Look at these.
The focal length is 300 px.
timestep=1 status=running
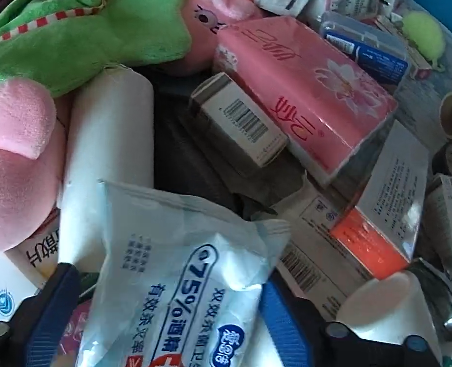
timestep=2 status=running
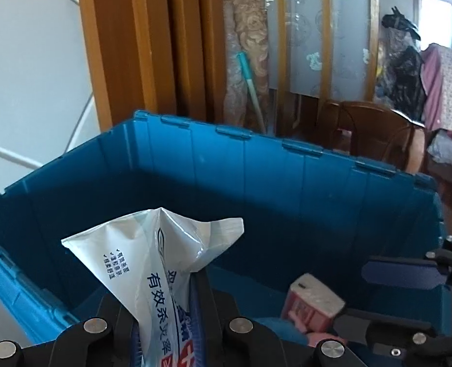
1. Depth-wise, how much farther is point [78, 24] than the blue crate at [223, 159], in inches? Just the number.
3.9
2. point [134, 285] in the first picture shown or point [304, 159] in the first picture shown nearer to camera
point [134, 285] in the first picture shown
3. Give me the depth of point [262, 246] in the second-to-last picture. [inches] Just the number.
4.1
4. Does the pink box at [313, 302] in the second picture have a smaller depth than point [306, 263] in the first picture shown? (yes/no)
No.
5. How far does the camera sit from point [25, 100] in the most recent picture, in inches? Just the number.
22.4
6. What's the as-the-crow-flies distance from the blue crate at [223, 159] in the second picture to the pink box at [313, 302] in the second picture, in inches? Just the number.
11.2
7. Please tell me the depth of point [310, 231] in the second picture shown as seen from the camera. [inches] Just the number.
19.8
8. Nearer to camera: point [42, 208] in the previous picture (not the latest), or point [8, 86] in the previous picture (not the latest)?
point [8, 86] in the previous picture (not the latest)
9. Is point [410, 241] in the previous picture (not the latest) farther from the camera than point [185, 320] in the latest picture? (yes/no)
Yes.
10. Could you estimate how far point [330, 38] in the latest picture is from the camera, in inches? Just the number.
47.0
